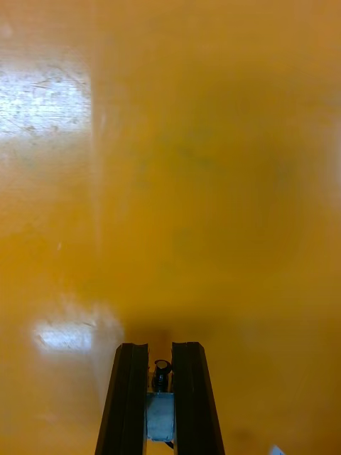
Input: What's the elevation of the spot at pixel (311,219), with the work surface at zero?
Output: 0 mm.
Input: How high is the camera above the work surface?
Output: 93 mm.
